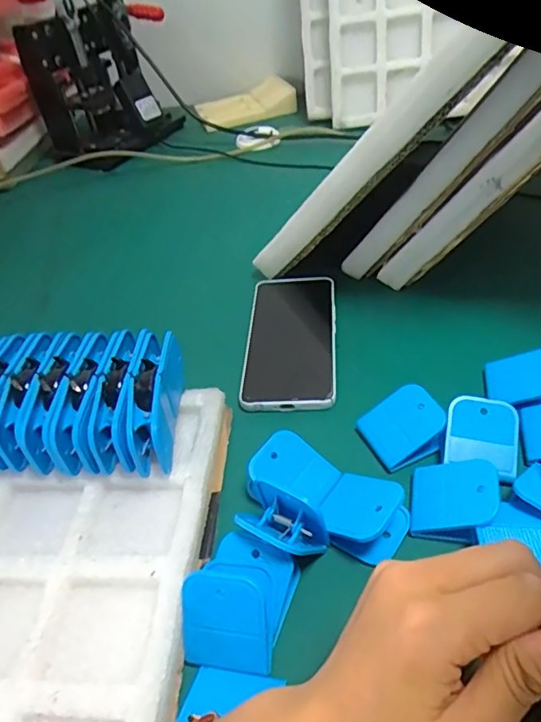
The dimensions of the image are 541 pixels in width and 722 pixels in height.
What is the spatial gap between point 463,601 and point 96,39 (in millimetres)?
946

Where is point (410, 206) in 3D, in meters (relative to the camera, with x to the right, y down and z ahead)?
(0.124, -0.137, 0.463)

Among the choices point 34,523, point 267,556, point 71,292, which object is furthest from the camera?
point 71,292

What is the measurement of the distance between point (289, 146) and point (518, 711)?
0.83 meters

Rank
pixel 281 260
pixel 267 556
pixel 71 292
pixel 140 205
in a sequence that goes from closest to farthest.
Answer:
pixel 267 556, pixel 281 260, pixel 71 292, pixel 140 205

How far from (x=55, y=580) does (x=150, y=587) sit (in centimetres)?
5.8

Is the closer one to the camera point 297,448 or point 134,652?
point 134,652

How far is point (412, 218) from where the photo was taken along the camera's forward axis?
47.1 cm

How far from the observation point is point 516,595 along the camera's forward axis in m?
0.17

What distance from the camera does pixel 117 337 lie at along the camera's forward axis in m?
0.39

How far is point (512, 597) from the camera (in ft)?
0.57

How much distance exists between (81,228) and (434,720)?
70.8 centimetres

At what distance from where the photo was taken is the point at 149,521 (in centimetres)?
33.0

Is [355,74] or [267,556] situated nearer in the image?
[267,556]

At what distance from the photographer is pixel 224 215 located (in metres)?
0.86

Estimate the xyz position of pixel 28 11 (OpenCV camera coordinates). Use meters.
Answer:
(-0.432, -0.622, 0.954)

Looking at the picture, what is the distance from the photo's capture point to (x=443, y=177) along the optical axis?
1.410ft

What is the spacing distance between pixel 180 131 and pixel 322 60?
0.27 meters

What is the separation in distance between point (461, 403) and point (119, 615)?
0.838 feet

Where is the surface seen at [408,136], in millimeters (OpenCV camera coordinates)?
(102, -165, 386)

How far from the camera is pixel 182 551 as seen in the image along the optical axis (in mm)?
304

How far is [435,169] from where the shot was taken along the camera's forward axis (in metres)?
0.43

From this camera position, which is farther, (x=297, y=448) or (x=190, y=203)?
(x=190, y=203)
